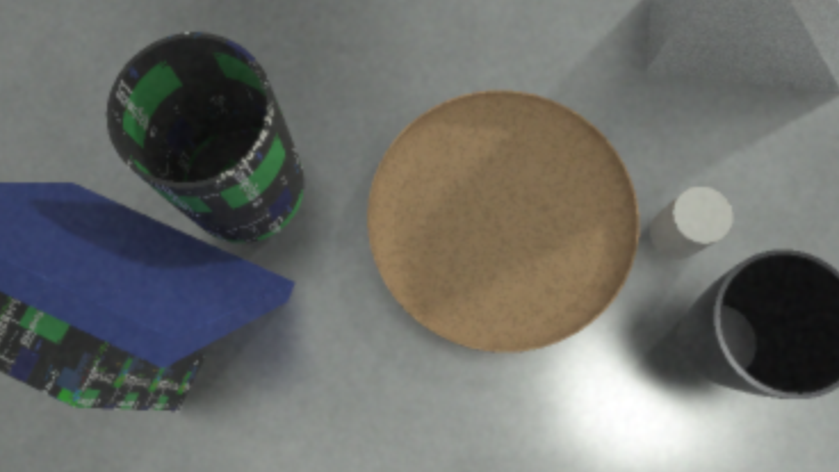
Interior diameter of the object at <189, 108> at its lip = 81 millimeters
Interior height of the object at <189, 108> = 125 millimeters
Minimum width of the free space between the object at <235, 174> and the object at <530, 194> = 47 millimeters
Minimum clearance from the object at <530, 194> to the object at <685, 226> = 13 millimeters
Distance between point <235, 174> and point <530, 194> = 212 millimeters
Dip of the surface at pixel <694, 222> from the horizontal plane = 1°
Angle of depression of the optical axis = 76°
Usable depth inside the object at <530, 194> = 17 millimeters
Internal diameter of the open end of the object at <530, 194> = 175 millimeters
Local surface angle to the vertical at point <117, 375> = 0°
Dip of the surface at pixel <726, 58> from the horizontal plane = 90°
